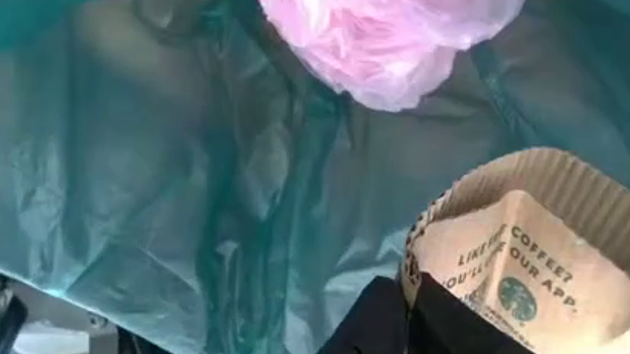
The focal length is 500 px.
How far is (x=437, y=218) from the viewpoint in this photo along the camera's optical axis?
110 millimetres

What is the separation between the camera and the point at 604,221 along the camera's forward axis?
0.13 m

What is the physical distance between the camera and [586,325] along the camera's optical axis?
0.13m

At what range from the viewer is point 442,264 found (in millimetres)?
120

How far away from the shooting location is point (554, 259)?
0.13 metres

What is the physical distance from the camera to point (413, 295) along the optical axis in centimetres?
8.9

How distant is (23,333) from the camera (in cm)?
239.3

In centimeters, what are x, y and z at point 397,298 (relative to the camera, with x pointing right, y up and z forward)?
(1.5, -2.2, 8.8)

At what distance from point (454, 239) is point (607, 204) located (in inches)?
1.78

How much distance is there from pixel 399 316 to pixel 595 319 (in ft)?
0.27

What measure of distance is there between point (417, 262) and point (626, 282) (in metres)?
0.07

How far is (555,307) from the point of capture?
0.439ft

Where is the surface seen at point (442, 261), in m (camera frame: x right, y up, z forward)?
(0.031, -0.021, 0.119)

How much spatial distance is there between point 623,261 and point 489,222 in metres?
0.04

